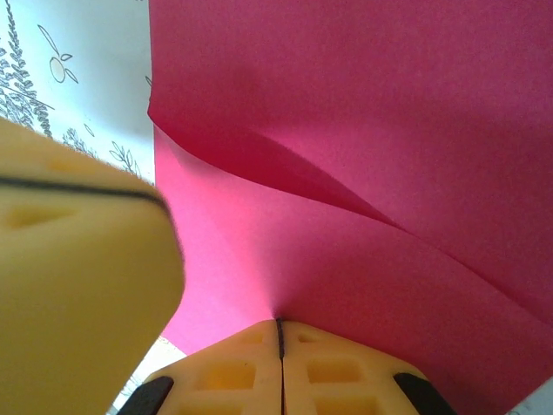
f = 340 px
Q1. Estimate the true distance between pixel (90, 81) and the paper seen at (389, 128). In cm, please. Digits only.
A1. 9.2

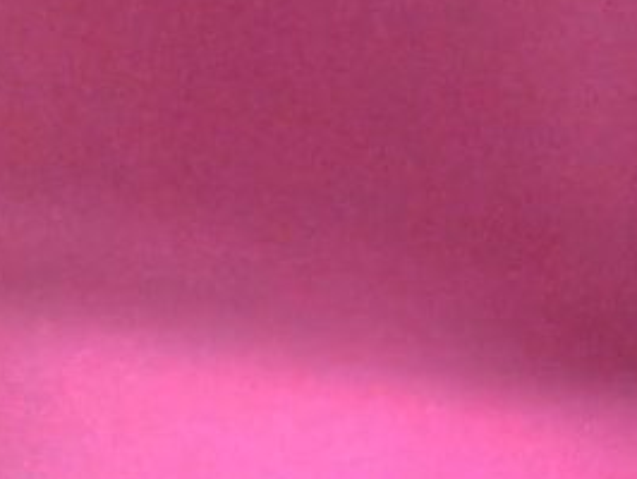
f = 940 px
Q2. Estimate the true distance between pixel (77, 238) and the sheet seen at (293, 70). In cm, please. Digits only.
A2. 2.5

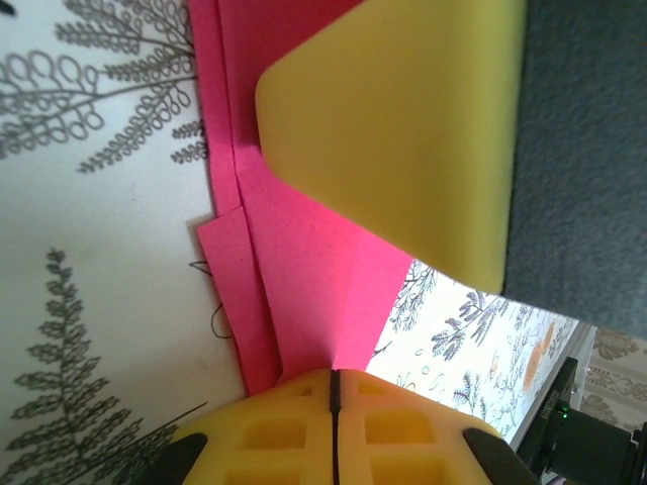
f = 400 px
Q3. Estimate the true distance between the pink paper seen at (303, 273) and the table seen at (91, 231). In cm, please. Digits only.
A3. 4.0

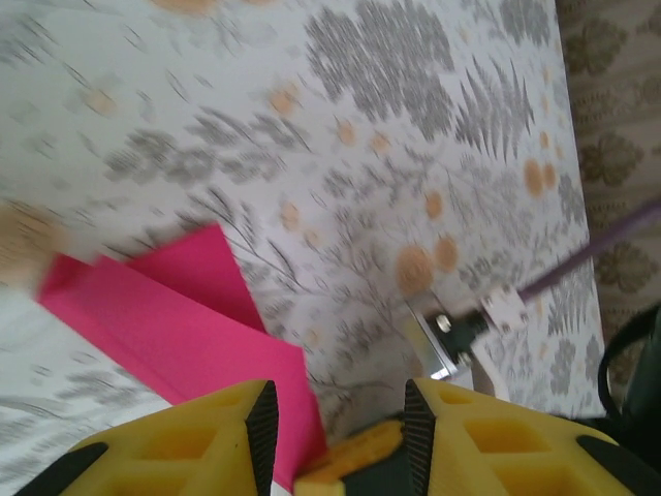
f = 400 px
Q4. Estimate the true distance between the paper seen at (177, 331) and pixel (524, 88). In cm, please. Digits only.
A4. 41.2

